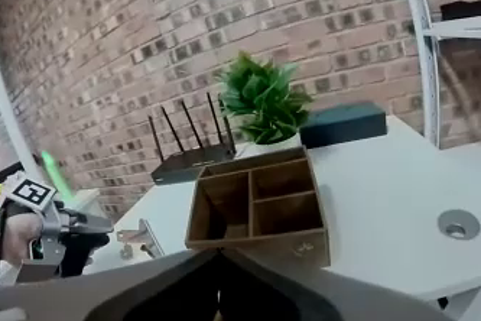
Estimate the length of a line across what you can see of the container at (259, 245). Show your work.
Actual span ≈ 20.0 cm
Edge pixels: (193, 191), (321, 208)
Span in pixels = sqrt((321 - 193)^2 + (208 - 191)^2) = 129 px
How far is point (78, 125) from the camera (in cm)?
105.6
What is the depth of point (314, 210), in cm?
28.3
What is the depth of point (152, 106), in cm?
86.9
